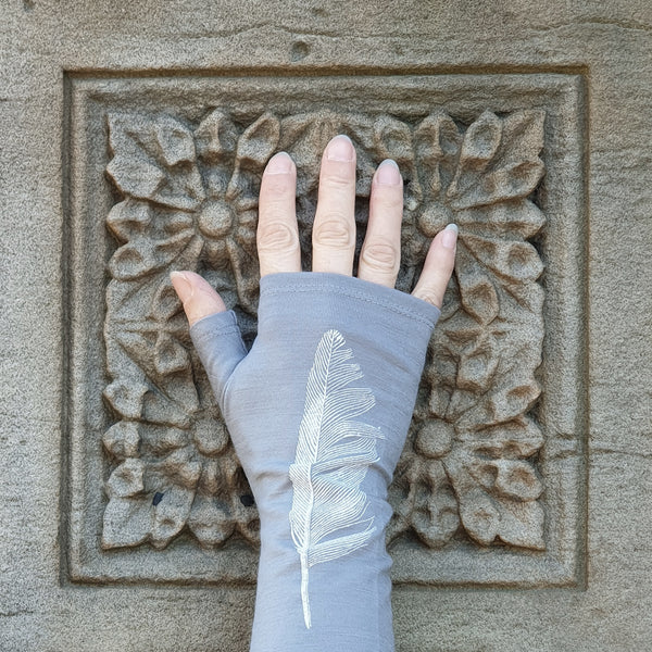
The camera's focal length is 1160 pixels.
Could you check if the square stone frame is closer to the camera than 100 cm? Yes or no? yes
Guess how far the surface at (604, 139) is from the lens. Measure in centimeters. 63.8 cm
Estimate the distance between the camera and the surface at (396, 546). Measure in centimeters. 65.0 cm
